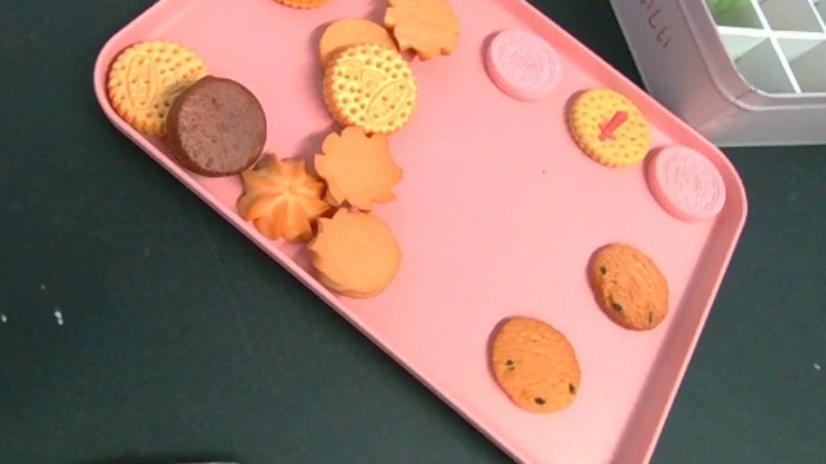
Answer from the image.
Comparing the pink tray at (506, 211) with the pale pink cookie at (686, 185), which is smaller in real life? The pale pink cookie.
For horizontal centring in the photo, must the pale pink cookie at (686, 185) travel left or right? Left.
Image question: is the white compartment box at (823, 65) up or down from the orange cookie at (355, 247)? Up.
